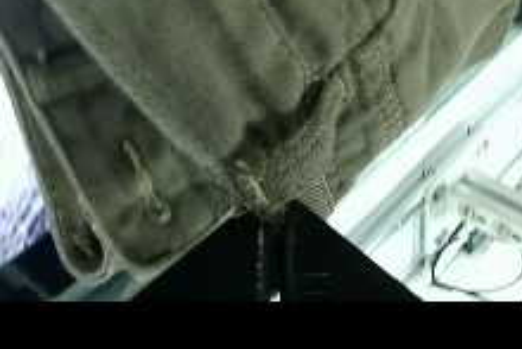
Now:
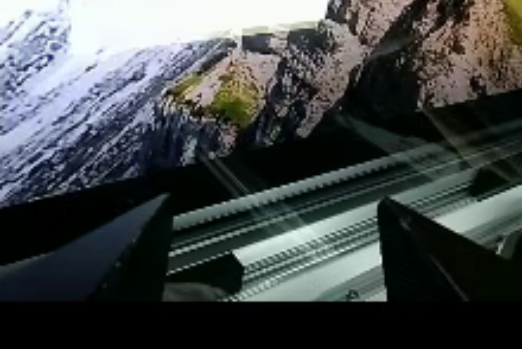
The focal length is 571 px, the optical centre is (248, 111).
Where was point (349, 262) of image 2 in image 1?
[420, 140]
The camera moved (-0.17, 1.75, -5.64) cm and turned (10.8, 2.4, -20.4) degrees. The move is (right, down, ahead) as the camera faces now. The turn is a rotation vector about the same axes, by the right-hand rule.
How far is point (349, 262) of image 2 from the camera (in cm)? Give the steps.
Match in image 1: (420, 140)
Lens distortion: small
With the camera's turn undone = (420, 140) rotated by (-10.8, -2.4, 20.4) degrees = (360, 303)
Parallax in y = 303 - 262 = 41 px
Pixels from centre = 303 - 111 = 192 px
Depth = (focal length * move down - pixels from centre * move ahead) / parallax = (571 * 1.75 - 192 * (-5.64)) / 41 = (999.25 - (-1082.88)) / 41 = 2082.13 / 41 = 50.8 cm
